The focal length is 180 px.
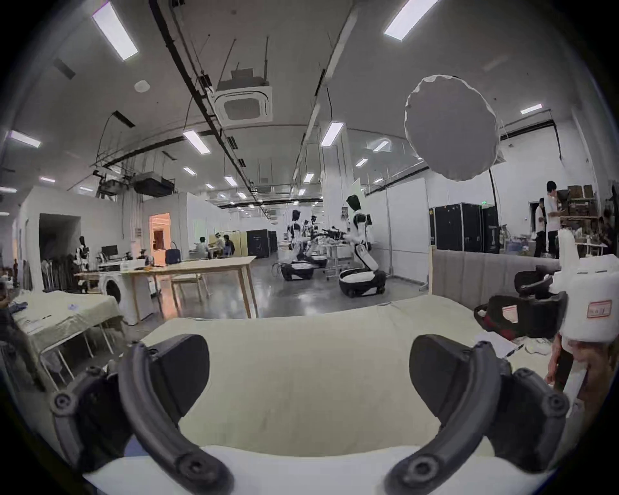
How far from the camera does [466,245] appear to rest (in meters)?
3.149

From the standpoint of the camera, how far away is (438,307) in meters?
0.949

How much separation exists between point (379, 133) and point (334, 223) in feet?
14.629

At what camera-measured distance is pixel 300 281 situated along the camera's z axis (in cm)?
396.8

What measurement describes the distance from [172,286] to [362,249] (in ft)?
10.647

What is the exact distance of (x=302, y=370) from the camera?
2.021 feet

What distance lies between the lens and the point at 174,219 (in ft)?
19.059

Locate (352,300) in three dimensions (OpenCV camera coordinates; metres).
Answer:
(0.624, 0.767, 2.564)

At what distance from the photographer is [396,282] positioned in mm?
3107

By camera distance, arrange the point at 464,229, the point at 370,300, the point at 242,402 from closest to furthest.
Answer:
the point at 242,402
the point at 370,300
the point at 464,229

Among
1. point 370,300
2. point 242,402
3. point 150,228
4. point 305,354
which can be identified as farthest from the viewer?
point 150,228

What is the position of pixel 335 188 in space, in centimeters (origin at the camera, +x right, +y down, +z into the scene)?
(90.0, -206.7, 611.3)

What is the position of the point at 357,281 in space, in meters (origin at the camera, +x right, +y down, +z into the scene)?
(0.692, 0.490, 2.600)

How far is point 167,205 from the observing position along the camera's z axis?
5.709 m

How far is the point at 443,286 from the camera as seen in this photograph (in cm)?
108.3

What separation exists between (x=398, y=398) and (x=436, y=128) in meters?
1.694

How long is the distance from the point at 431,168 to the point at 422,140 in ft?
0.846

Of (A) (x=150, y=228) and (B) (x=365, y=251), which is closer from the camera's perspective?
(B) (x=365, y=251)

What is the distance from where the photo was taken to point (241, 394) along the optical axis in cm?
46.8

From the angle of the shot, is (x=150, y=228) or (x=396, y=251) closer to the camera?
(x=396, y=251)

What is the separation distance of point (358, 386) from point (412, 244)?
9.703ft

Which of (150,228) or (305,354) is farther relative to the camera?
(150,228)

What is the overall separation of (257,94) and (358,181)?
2642mm
